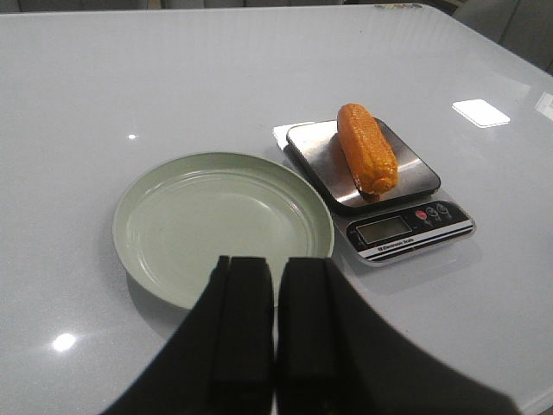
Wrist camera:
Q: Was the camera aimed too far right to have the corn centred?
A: No.
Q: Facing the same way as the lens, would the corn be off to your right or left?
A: Right.
